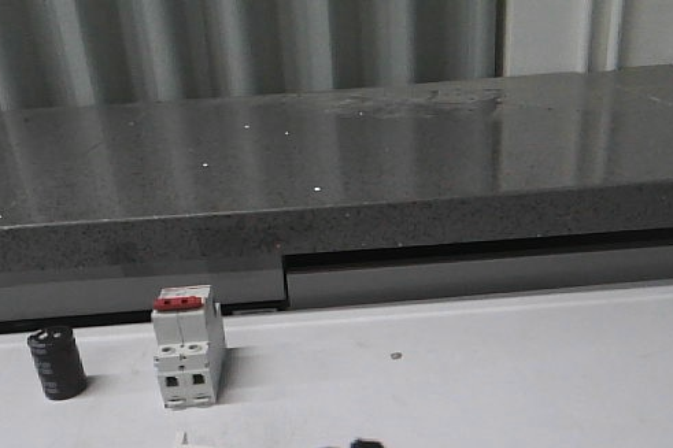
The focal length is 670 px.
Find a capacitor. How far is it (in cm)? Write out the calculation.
Pixel: (54, 345)
Edge pixels: (46, 327), (69, 396)
Size in pixels = sqrt((69 - 46)**2 + (396 - 327)**2) = 73 px
Actual size ~ 5.2 cm
Distance from the camera = focal length * actual size / size in pixels = 670 * 5.2 / 73 = 47.7 cm
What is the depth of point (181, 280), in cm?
57.3
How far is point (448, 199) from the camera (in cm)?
54.1
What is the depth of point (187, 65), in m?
1.05
